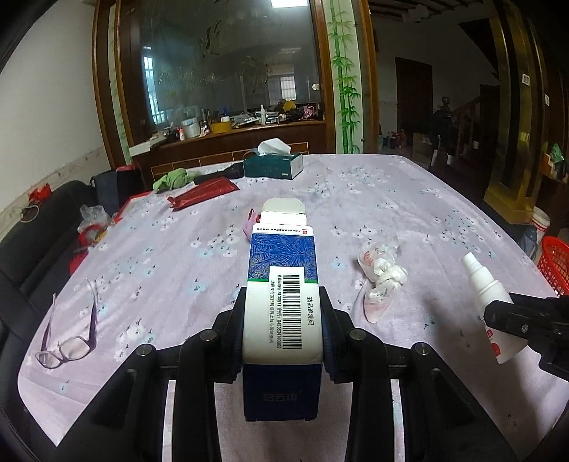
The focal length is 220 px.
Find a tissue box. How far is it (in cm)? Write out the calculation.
Location: (271, 166)
Edge pixels: (272, 154), (273, 178)
Size in pixels = √((273 − 272)² + (178 − 154)²) = 24 px
True size ≈ 6.3 cm
Depth = focal length × true size / size in pixels = 220 × 6.3 / 24 = 57.8 cm
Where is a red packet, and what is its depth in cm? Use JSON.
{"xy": [218, 186], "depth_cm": 51.6}
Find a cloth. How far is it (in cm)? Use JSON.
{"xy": [164, 270], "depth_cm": 29.5}
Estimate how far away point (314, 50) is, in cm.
86.0
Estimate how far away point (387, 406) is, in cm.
4.3
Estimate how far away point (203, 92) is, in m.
1.03
